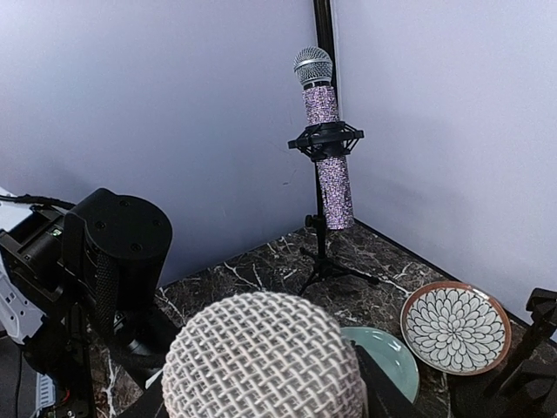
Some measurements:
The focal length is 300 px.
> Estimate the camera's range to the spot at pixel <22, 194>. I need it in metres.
Approximately 0.451 m
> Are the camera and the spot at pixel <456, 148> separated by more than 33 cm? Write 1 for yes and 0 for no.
1
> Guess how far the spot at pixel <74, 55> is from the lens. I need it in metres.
Approximately 0.418 m
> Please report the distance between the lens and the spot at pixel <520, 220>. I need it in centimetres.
Approximately 39.3 cm
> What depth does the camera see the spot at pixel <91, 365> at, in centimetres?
Approximately 43.6 cm
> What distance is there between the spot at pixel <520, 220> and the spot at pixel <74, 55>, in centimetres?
Approximately 85.4 cm
